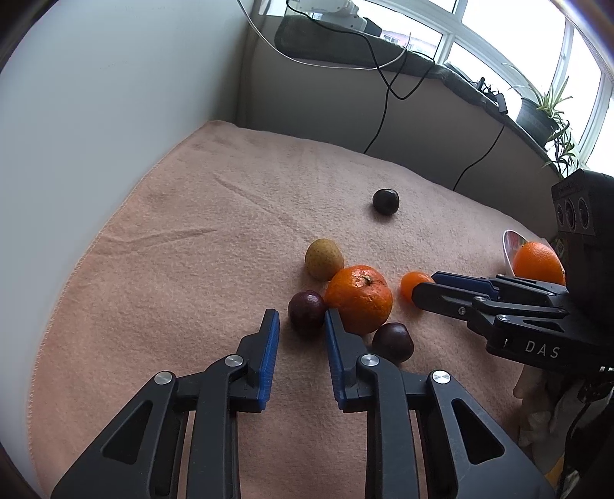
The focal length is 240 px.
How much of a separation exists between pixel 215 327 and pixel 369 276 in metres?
0.09

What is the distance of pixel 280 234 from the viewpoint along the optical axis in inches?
6.83

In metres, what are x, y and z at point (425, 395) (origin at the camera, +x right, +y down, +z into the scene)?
(0.041, 0.047, 0.061)

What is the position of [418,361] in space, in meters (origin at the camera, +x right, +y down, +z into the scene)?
(0.075, 0.068, 0.128)

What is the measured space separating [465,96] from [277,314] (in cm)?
51.4

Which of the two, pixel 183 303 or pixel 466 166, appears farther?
pixel 466 166

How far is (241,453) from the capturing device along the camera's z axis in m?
0.08

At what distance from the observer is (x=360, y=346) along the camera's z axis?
88mm

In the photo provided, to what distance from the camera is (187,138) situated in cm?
23.2

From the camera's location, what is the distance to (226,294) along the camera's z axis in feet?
0.44

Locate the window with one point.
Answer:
(499, 34)

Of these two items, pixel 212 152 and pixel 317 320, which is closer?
pixel 317 320

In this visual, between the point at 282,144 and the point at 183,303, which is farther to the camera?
the point at 282,144

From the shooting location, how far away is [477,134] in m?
0.35

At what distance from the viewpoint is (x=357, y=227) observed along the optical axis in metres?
0.20

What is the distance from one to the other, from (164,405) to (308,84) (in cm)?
45.5

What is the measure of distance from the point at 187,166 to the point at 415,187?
272mm

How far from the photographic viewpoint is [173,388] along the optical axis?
2.38 inches
